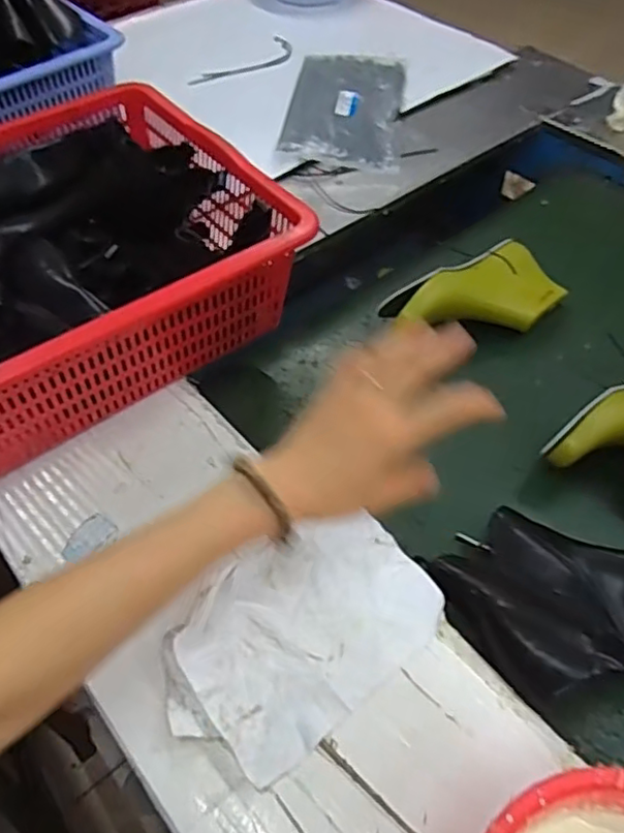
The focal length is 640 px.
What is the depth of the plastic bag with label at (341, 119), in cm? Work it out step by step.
Edges: (289, 100), (397, 117)
Real span ≈ 17.5 cm
Span in the image = sqrt((397 - 289)^2 + (117 - 100)^2) = 109 px
Depth = focal length * real span / span in the image = 640 * 17.5 / 109 = 102.8 cm
